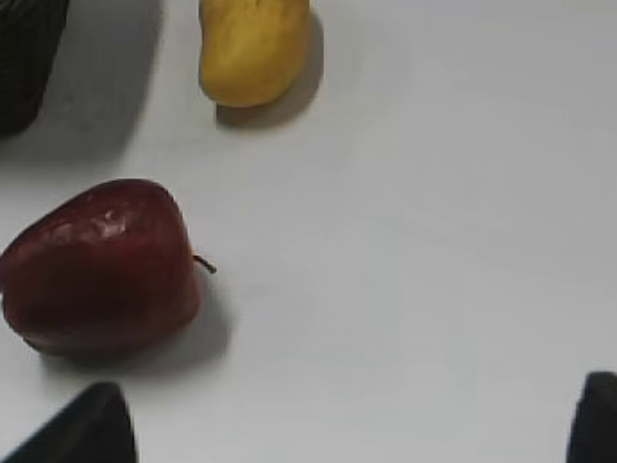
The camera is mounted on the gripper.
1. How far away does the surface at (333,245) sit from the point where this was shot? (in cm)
42.9 cm
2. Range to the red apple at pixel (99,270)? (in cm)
34.5 cm
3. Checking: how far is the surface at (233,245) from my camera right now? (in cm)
42.9 cm
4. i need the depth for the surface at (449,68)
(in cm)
51.6 cm
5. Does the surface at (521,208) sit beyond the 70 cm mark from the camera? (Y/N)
N
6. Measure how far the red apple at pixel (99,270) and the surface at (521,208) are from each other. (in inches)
8.5 in
